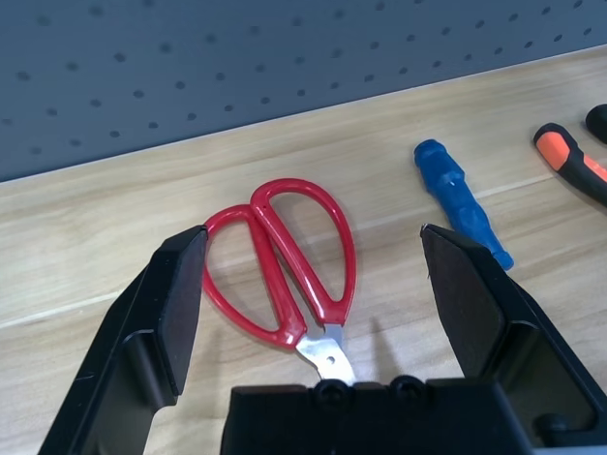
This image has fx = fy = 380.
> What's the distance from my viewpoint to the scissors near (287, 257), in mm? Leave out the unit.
212
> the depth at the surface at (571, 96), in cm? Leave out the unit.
27.6
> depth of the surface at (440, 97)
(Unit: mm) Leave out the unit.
284
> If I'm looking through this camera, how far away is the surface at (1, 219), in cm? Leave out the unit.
24.2
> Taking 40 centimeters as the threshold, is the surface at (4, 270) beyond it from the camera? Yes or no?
no
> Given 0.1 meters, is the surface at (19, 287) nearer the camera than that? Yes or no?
no
